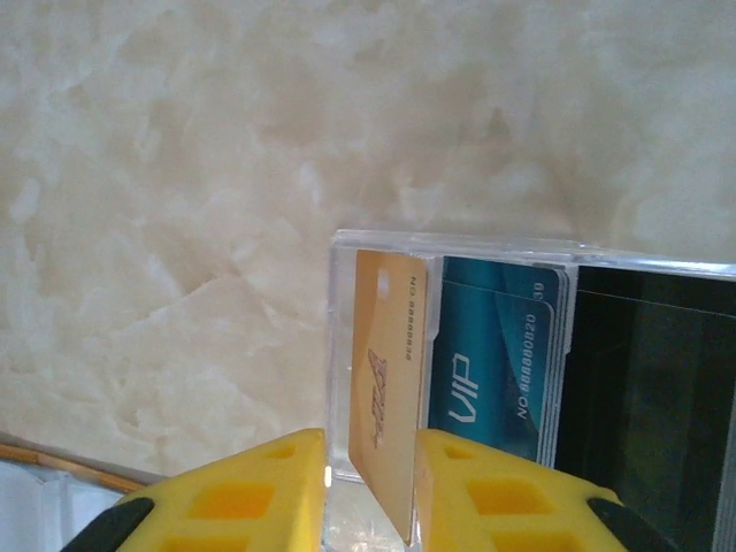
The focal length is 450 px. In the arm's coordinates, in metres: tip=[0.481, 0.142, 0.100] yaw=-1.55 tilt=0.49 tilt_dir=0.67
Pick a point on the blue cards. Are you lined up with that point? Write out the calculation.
Blue cards: pixel (495, 368)
Where the gripper would land: (412, 393)
Error right in the picture ≈ 0.023 m
Error up in the picture ≈ 0.010 m
Picture right, in the arm's axes = (cos(yaw), sin(yaw)) = (cos(-1.55), sin(-1.55)) = (0.021, -1.000)
Picture up, in the arm's axes = (-sin(yaw), cos(yaw)) = (1.000, 0.021)
Move = error right × picture right + error up × picture up = 0.023 × (0.021, -1.000) + 0.010 × (1.000, 0.021) = (0.010, -0.023) m
Goal = tip + move = (0.481, 0.142) + (0.010, -0.023) = (0.491, 0.119) m
Distance to move = √(0.010² + (-0.023)²) = 0.025 m
Lined up (within 0.02 m)? 0.025 ≥ 0.02, so no
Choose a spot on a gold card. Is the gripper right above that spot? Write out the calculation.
Gold card: pixel (389, 368)
Where the gripper would land: (412, 393)
Error right in the picture ≈ -0.010 m
Error up in the picture ≈ 0.004 m
Picture right, in the arm's axes = (cos(yaw), sin(yaw)) = (cos(-1.55), sin(-1.55)) = (0.021, -1.000)
Picture up, in the arm's axes = (-sin(yaw), cos(yaw)) = (1.000, 0.021)
Move = error right × picture right + error up × picture up = -0.010 × (0.021, -1.000) + 0.004 × (1.000, 0.021) = (0.004, 0.010) m
Goal = tip + move = (0.481, 0.142) + (0.004, 0.010) = (0.485, 0.152) m
Distance to move = √(0.004² + 0.010²) = 0.011 m
Lined up (within 0.02 m)? 0.011 < 0.02, so yes
